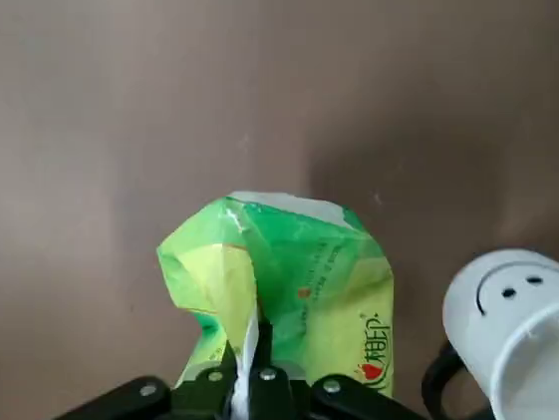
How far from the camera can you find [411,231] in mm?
264

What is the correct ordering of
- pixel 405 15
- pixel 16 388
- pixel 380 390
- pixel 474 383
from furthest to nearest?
pixel 16 388 > pixel 474 383 > pixel 405 15 > pixel 380 390

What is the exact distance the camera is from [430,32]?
0.782 ft

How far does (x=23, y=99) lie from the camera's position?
0.862 feet

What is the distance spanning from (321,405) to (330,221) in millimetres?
73

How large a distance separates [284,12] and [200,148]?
0.10 meters

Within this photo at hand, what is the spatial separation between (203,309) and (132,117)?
0.552 ft

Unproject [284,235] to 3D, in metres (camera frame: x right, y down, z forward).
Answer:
(0.002, 0.010, 0.146)

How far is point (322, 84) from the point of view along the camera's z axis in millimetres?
249

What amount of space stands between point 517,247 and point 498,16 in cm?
14.9

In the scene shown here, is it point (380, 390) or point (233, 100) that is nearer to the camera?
point (380, 390)

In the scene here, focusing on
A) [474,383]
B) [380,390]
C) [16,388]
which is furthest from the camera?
[16,388]

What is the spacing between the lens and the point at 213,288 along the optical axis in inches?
5.28

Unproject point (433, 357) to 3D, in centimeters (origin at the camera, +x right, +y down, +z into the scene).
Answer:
(11.2, 10.7, 28.0)

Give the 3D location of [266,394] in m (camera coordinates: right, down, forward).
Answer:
(-0.003, 0.047, 0.099)

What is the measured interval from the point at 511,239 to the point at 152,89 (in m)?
0.26

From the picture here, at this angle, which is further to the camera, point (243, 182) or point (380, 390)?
point (243, 182)

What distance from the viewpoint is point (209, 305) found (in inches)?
5.67

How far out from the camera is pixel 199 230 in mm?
144

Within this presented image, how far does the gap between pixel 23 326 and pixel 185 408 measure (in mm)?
276

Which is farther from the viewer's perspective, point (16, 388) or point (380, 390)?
point (16, 388)

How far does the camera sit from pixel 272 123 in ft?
0.84

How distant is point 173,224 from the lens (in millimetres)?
274
